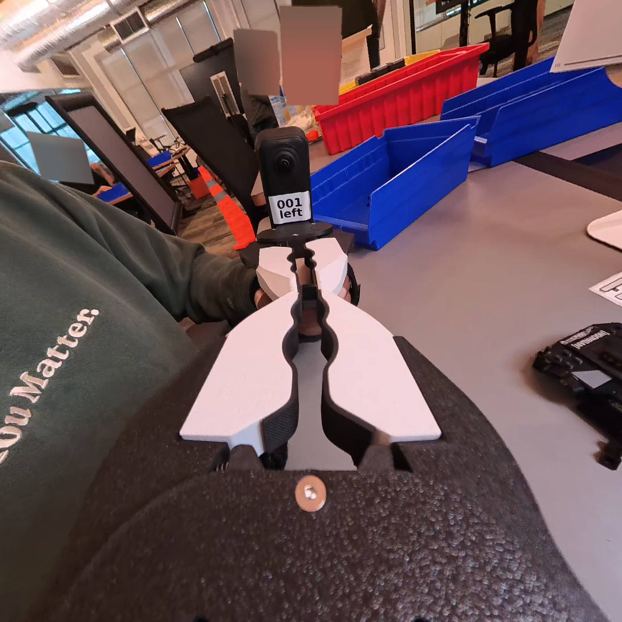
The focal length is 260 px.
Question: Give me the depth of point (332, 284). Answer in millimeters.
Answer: 160 millimeters

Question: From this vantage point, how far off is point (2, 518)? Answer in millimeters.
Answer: 142 millimeters

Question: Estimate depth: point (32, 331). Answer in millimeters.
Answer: 196 millimeters

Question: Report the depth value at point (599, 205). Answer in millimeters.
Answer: 349 millimeters

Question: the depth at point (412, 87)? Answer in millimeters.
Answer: 645 millimeters

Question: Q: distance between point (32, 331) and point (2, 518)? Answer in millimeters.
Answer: 119 millimeters

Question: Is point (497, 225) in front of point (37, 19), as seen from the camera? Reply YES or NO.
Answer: YES

